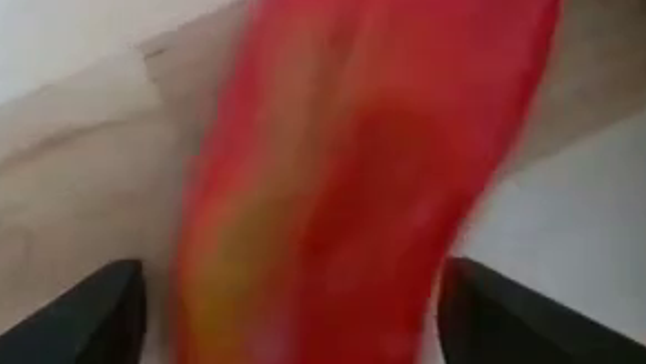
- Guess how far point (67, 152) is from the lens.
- 0.106 m
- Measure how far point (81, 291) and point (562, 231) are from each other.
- 0.086 m
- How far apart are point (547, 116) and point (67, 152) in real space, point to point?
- 0.081 m
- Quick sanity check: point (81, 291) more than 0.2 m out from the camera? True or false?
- false
